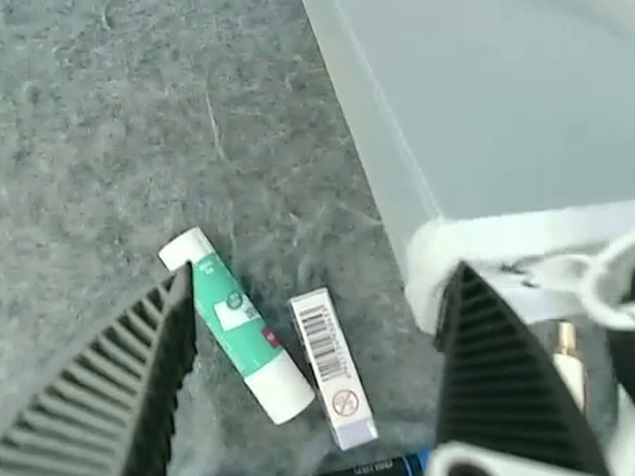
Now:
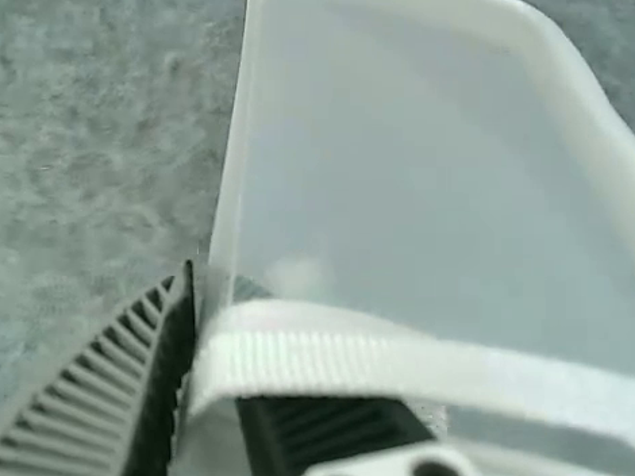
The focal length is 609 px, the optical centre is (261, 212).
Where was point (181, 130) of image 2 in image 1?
[56, 151]
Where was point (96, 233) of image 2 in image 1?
[1, 264]
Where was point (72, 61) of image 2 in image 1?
out of view
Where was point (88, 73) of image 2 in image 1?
out of view
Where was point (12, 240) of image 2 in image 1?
out of view
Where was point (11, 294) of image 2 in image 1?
out of view
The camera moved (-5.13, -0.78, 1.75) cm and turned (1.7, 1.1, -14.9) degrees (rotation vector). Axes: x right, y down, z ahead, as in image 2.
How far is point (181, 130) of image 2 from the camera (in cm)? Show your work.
Match in image 1: (56, 151)
Lens distortion: small
Without the rotation = (56, 151) rotated by (-1.7, -1.1, 14.9) degrees = (64, 116)
Disparity in x = 64 - 181 = -117 px
Pixels from centre = 64 - 261 = -197 px
Depth = (focal length · move right - pixels from centre · move ahead) / disparity = (609 · (-5.13) - (-197) · 1.75) / (-117) = (-3124.17 - (-344.75)) / (-117) = -2779.42 / (-117) = 23.8 cm
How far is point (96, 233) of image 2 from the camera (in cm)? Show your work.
Match in image 1: (1, 264)
Lens distortion: small
Without the rotation = (1, 264) rotated by (-1.7, -1.1, 14.9) degrees = (-20, 212)
Disparity in x = -20 - 96 = -116 px
Pixels from centre = -20 - 261 = -281 px
Depth = (focal length · move right - pixels from centre · move ahead) / disparity = (609 · (-5.13) - (-281) · 1.75) / (-116) = (-3124.17 - (-491.75)) / (-116) = -2632.42 / (-116) = 22.7 cm
